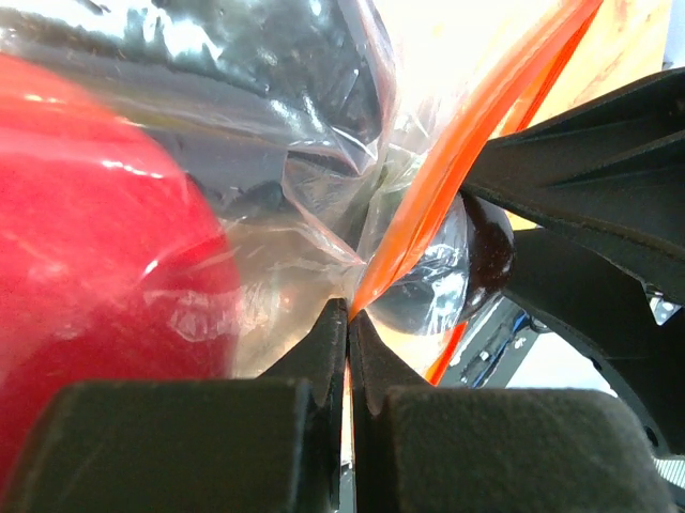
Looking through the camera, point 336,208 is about 15.7cm away.
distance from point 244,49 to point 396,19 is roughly 7.2cm
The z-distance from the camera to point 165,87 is 10.9cm.
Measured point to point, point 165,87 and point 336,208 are 7.0cm apart.
